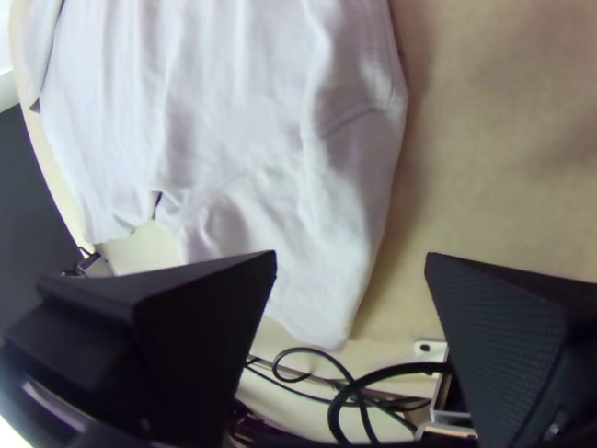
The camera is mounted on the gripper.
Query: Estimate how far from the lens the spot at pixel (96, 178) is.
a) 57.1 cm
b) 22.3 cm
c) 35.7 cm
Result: c) 35.7 cm
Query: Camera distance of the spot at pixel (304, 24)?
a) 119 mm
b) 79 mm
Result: a) 119 mm
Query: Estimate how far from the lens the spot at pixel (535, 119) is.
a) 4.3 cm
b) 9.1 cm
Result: b) 9.1 cm
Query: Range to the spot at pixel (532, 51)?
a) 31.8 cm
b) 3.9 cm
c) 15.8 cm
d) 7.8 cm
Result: d) 7.8 cm
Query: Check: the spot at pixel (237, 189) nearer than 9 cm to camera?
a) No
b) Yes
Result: a) No
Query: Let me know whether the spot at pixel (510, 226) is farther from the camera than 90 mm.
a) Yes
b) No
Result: a) Yes
